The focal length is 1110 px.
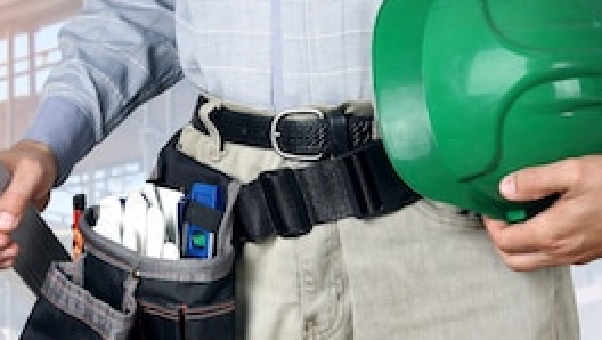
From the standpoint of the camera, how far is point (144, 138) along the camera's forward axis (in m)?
5.42

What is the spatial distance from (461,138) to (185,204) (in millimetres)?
280

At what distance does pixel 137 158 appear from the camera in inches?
241

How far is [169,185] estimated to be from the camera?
1.07m

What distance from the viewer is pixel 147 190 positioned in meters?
1.05

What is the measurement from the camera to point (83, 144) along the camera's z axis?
1204 mm

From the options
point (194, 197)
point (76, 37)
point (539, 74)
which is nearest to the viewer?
point (539, 74)

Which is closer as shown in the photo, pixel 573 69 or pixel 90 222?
pixel 573 69

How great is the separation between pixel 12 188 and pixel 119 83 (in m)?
0.19

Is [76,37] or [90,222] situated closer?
[90,222]

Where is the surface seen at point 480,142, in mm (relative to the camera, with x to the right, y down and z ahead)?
(139, -21, 874)

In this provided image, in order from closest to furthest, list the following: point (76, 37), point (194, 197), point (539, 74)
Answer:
point (539, 74) < point (194, 197) < point (76, 37)

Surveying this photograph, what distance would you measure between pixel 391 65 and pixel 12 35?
16.0 ft

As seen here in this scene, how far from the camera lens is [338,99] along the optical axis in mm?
1001

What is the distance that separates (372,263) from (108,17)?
0.47 meters

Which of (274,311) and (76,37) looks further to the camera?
(76,37)

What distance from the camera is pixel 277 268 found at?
99cm

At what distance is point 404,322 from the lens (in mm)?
959

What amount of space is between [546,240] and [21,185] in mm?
535

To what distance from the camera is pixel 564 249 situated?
874 millimetres

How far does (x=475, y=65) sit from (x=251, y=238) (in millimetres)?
260

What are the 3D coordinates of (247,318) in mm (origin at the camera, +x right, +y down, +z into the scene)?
(-49, 133, 1007)

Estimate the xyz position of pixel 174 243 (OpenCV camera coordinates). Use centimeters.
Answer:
(-12, 7, 102)
